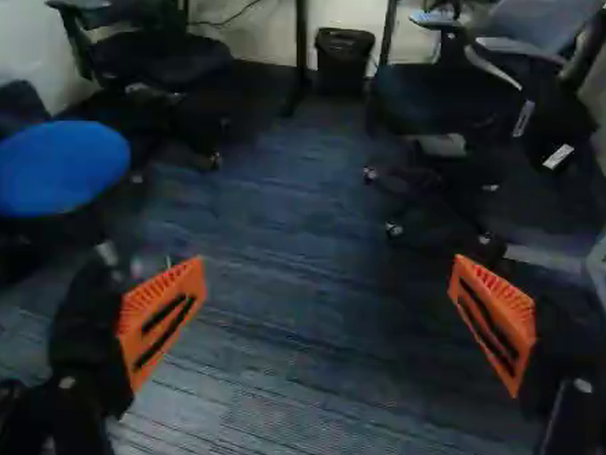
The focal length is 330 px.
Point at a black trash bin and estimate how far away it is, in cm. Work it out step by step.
Location: (343, 50)
Opposite edges: (318, 60), (366, 64)
Size in the image = √((366 − 318)² + (64 − 60)²) = 48 px
True size ≈ 31.6 cm
Distance from the camera = focal length × true size ÷ size in the image = 330 × 31.6 ÷ 48 = 217.2 cm
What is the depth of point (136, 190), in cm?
150.0
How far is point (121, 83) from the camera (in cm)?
136.5
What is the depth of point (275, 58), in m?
2.46
